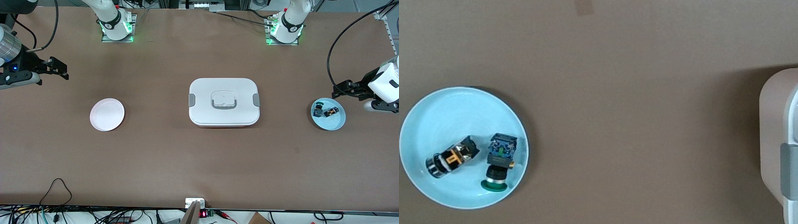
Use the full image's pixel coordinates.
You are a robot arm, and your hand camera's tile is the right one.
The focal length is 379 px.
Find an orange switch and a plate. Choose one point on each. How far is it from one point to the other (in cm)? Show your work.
Orange switch: at (451, 161), depth ≈ 52.5 cm
Plate: at (444, 119), depth ≈ 54.9 cm
Offset in the image plane ≈ 6.0 cm
Depth offset = 54.9 - 52.5 = 2.4 cm
Total distance = sqrt(offset in the image plane^2 + depth offset^2) = sqrt(6.0^2 + 2.4^2) = 6.5 cm
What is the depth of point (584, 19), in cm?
52.9
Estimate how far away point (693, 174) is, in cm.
57.5
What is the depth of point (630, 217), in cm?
58.6
